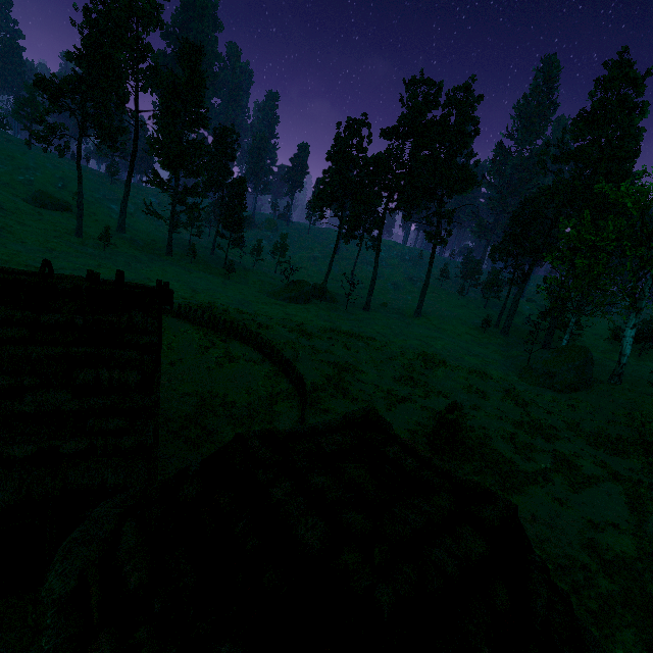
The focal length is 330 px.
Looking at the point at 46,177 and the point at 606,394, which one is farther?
the point at 46,177

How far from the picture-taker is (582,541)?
13.3 meters

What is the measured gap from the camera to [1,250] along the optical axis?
3431 centimetres

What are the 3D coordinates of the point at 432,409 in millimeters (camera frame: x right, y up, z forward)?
(7591, -5977, 23469)

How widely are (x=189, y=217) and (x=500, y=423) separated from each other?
2580 inches

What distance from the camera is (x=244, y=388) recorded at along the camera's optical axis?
2164 cm

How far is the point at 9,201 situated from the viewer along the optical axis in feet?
161

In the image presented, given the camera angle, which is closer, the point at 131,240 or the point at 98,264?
the point at 98,264

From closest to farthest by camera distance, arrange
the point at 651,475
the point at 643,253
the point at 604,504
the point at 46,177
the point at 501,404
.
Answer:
the point at 604,504 < the point at 651,475 < the point at 501,404 < the point at 643,253 < the point at 46,177

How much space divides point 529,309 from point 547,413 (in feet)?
175

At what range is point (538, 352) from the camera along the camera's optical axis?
4988 cm

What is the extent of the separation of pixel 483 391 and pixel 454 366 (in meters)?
4.83

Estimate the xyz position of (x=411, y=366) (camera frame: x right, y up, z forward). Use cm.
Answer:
(842, -398, 3225)

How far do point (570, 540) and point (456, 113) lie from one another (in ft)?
187

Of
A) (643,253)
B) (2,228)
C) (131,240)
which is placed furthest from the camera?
(131,240)

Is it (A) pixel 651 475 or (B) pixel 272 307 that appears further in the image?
(B) pixel 272 307

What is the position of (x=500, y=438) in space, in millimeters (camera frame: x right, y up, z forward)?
(11289, -7250, 21188)

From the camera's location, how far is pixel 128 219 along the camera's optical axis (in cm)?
7056

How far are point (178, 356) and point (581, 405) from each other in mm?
35240

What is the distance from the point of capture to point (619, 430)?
25891mm

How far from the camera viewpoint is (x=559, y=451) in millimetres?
20453

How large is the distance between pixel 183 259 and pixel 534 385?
184ft

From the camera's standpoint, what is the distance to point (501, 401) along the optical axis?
2855cm
